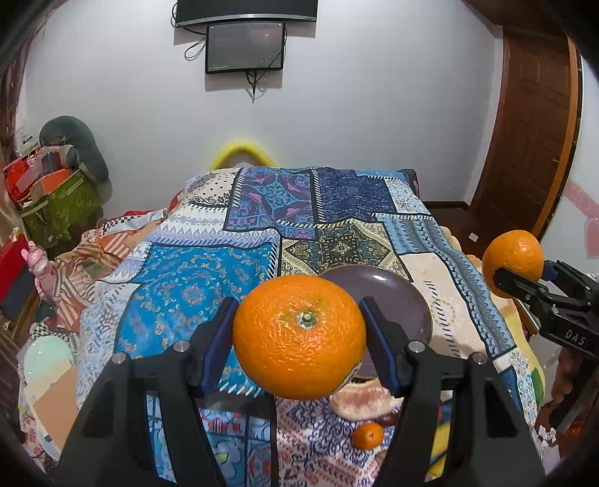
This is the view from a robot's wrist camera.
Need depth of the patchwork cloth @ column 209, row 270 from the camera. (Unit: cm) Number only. 34.4
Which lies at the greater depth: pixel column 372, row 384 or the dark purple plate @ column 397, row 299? dark purple plate @ column 397, row 299
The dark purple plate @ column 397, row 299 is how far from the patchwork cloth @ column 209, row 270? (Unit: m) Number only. 0.297
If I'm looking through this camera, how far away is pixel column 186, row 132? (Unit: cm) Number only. 105.1
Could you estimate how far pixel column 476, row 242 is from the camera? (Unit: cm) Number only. 149.7
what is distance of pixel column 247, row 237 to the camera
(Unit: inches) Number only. 16.8
